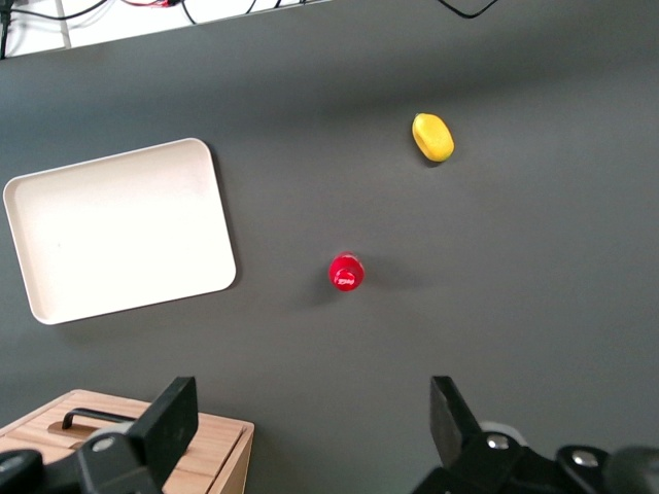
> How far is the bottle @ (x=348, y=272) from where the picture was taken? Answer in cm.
I'd say 52.1 centimeters.
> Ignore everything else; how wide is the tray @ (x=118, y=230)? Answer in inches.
Just about 14.7 inches.
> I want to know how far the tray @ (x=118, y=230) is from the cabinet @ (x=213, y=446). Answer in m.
They're about 0.398 meters apart.
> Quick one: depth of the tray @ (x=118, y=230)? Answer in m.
That's 0.693 meters.
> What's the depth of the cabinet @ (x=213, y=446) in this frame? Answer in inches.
Looks like 24.1 inches.
